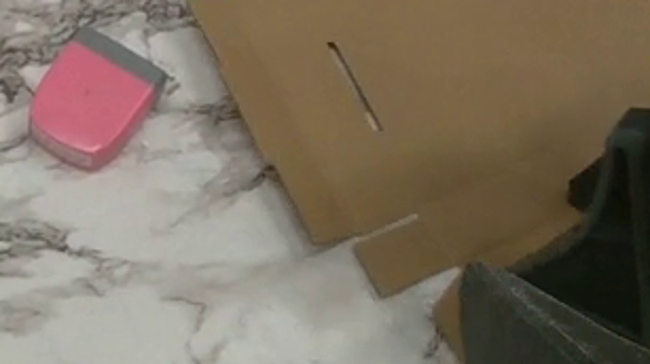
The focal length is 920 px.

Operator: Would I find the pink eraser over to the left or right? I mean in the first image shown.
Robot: Left
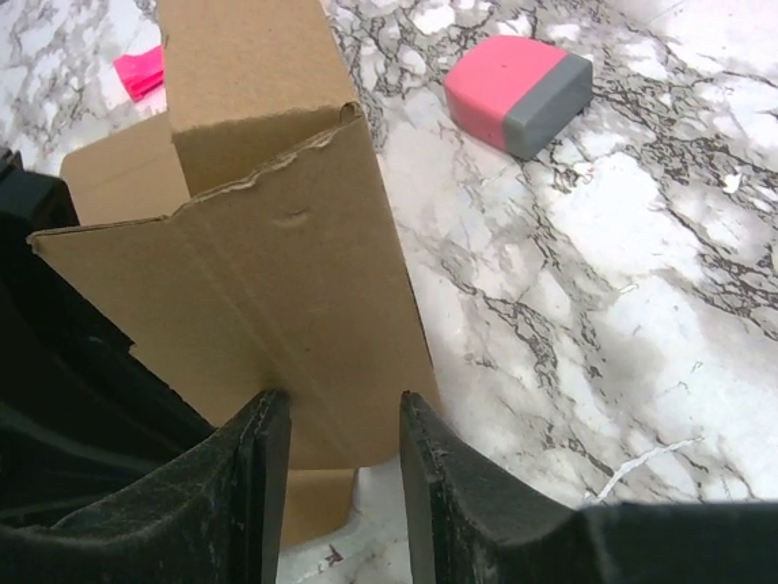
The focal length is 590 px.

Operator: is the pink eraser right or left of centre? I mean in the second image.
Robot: Right
